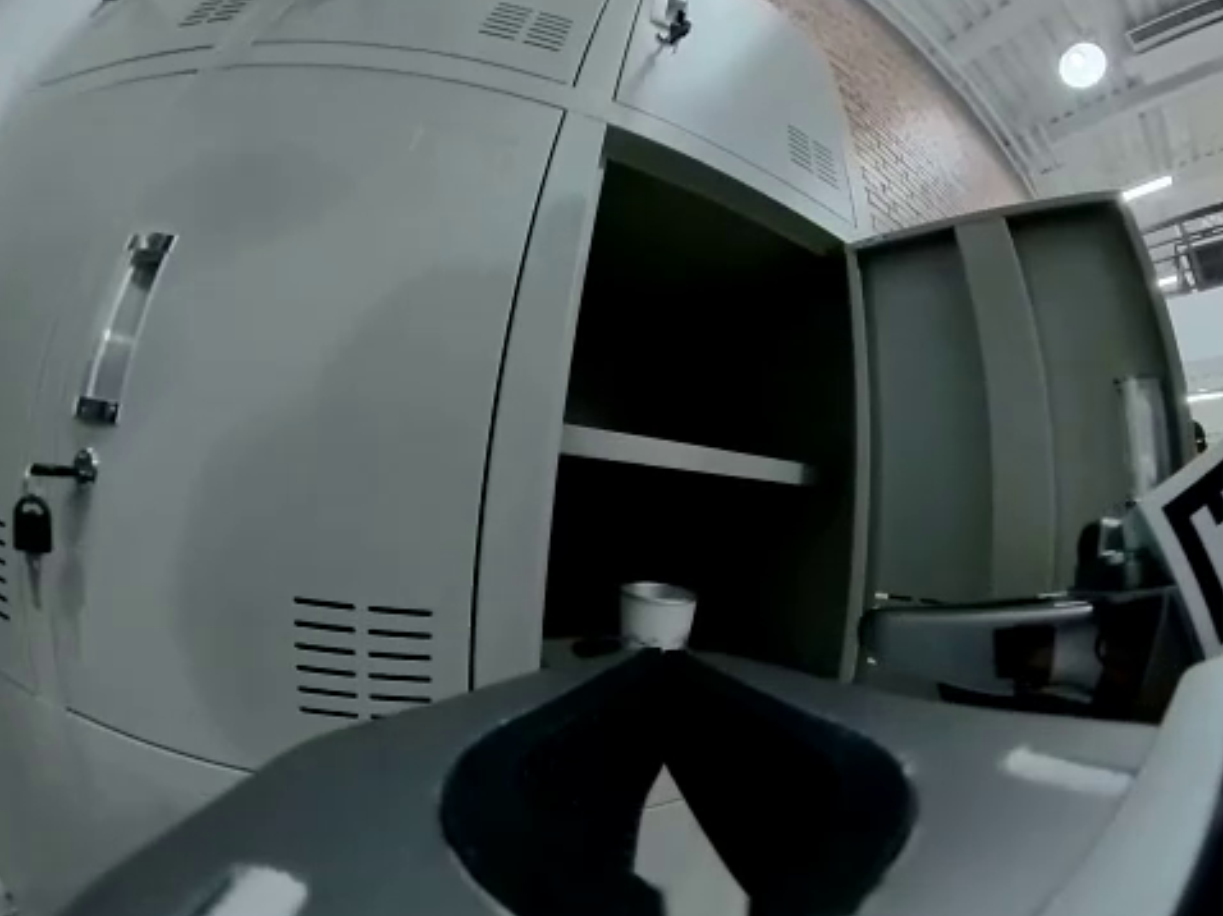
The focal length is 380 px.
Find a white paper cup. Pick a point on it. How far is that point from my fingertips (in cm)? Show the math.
Where the fingertips would meet: at (676, 635), depth: about 11.0 cm
White paper cup: at (658, 610), depth: about 30.8 cm
Forward = object depth - fingertip depth = 30.8 - 11.0 = 19.8 cm
Right of the fingertips: about 0.0 cm
Down from the fingertips: about 7.3 cm
Total distance = sqrt(forward^2 + right^2 + down^2) = sqrt(19.8^2 + 0.0^2 + 7.3^2) = 21.1 cm
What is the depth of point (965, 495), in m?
0.239
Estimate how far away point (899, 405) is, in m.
0.286
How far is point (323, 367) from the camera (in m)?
0.144
